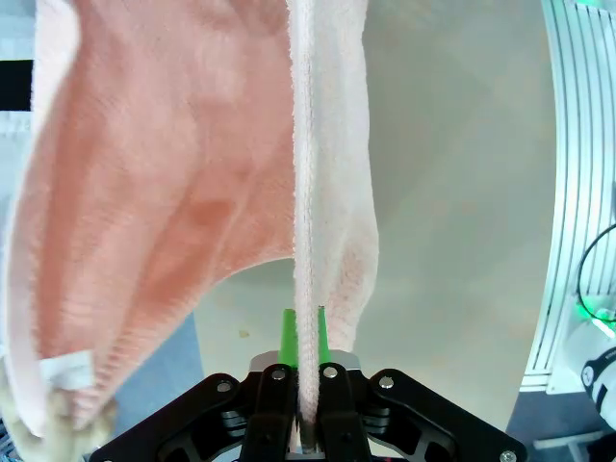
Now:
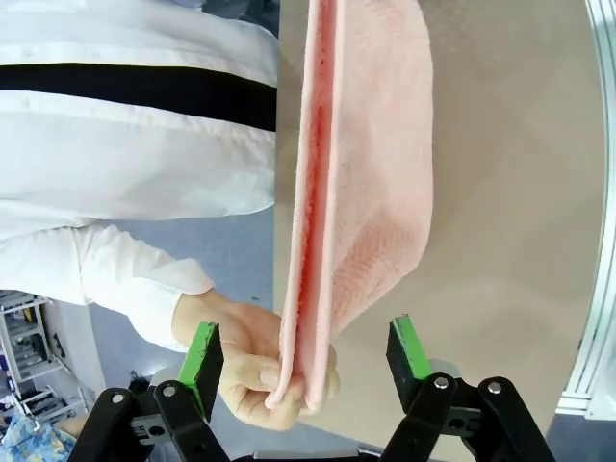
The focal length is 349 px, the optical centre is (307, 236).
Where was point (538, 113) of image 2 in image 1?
[478, 81]
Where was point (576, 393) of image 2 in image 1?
[535, 370]
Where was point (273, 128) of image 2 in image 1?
hidden
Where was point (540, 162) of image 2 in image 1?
[483, 136]
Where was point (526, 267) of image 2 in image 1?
[472, 253]
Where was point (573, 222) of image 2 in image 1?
[523, 201]
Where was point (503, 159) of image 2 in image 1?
[440, 135]
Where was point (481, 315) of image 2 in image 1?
[426, 309]
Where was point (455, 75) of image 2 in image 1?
[380, 43]
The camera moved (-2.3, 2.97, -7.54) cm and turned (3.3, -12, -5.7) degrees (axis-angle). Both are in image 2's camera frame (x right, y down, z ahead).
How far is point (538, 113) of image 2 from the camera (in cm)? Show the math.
In image 1: (478, 81)
Lens distortion: too large to triangulate
Depth by eye ≈ 43.6 cm
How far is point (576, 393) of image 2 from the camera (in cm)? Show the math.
In image 1: (535, 370)
Lens distortion: too large to triangulate
Depth by eye ≈ 55.5 cm
